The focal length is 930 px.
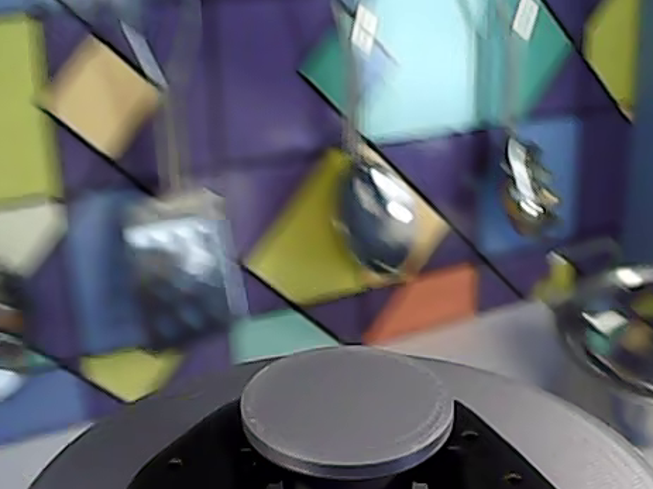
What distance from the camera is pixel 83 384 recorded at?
0.309 meters

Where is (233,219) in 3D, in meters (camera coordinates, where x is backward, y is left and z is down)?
(-0.316, 0.032, -0.009)

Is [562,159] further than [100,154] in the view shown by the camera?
Yes

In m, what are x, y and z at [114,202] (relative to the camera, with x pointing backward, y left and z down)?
(-0.294, 0.067, -0.013)

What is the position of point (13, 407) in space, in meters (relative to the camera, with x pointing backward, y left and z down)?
(-0.301, 0.104, 0.054)

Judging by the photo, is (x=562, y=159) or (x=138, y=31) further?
(x=562, y=159)

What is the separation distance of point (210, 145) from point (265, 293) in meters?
0.060

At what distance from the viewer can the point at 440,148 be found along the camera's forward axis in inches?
13.70

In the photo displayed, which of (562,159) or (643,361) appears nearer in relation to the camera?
(643,361)

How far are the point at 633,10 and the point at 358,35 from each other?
5.07 inches

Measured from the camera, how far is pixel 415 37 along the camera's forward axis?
326mm

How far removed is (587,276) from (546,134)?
7.7 centimetres

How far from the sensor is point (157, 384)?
32.2 cm

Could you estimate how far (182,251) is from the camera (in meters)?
0.297

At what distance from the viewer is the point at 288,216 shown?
32.6 cm

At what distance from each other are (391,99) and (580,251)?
0.128 meters

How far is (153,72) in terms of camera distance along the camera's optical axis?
0.936ft

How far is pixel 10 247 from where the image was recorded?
0.283 metres

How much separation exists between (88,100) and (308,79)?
0.075 meters

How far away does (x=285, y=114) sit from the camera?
31.2cm
